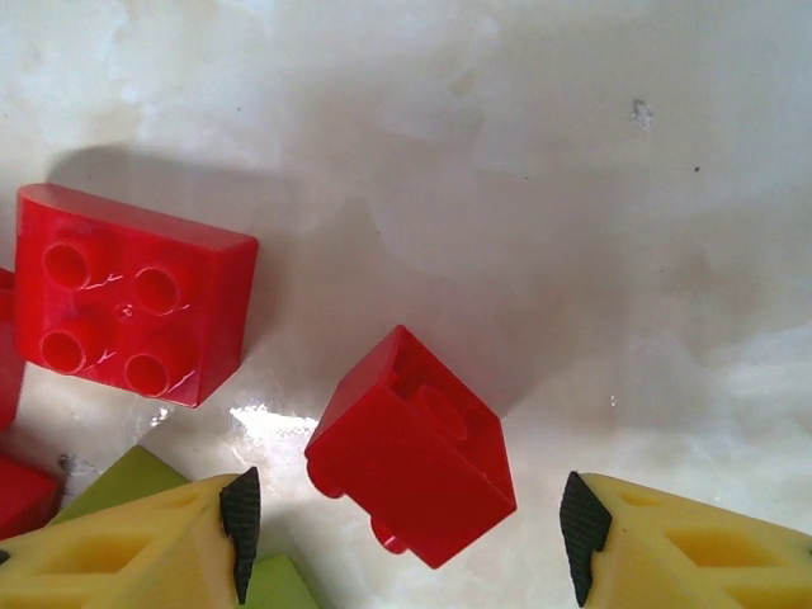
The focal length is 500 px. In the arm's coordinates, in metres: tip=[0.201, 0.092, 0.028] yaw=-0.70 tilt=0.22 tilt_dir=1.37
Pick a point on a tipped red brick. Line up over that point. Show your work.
Tipped red brick: at (412, 463)
Going straight down, the gripper lands at: (409, 498)
Offset right in the image ≈ 0.002 m
Offset up in the image ≈ 0.013 m
Image right, in the arm's axes = (cos(yaw), sin(yaw)) = (cos(-0.70), sin(-0.70)) = (0.765, -0.644)
Image up, in the arm's axes = (-sin(yaw), cos(yaw)) = (0.644, 0.765)
Move = offset right × image right + offset up × image up = 0.002 × (0.765, -0.644) + 0.013 × (0.644, 0.765) = (0.010, 0.009) m
New position = tip + move = (0.201, 0.092) + (0.010, 0.009) = (0.211, 0.101) m
Length of the move = √(0.010² + 0.009²) = 0.013 m
Lined up before the move (within 0.02 m)? 0.013 < 0.02, so yes
